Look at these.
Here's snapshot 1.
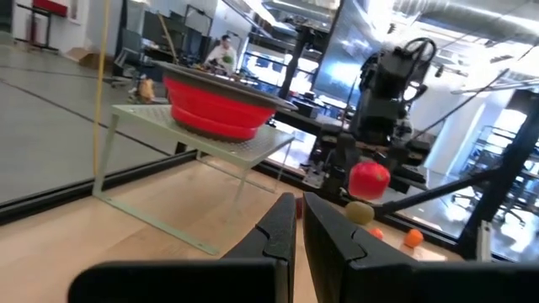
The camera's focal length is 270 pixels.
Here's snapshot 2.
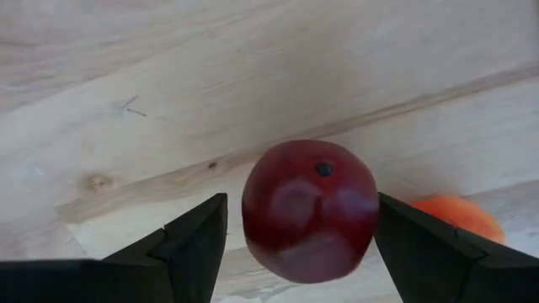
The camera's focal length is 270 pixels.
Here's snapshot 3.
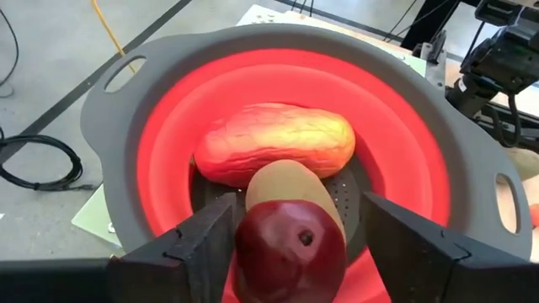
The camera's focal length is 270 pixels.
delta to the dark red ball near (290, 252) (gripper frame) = left by 4 mm, down by 6 mm, back by 23 mm
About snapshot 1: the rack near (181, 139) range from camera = 374 mm
